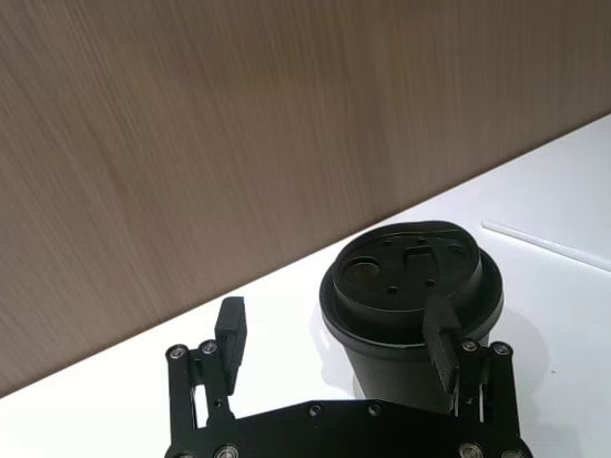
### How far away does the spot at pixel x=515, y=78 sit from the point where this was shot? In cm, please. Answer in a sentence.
In this image, the depth of the spot at pixel x=515, y=78 is roughly 45.7 centimeters.

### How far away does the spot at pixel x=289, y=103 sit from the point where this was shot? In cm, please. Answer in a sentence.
In this image, the depth of the spot at pixel x=289, y=103 is roughly 36.3 centimeters.

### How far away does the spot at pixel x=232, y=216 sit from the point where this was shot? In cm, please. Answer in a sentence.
In this image, the depth of the spot at pixel x=232, y=216 is roughly 38.3 centimeters.

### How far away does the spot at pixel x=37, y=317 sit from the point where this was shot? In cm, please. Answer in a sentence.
In this image, the depth of the spot at pixel x=37, y=317 is roughly 34.7 centimeters.

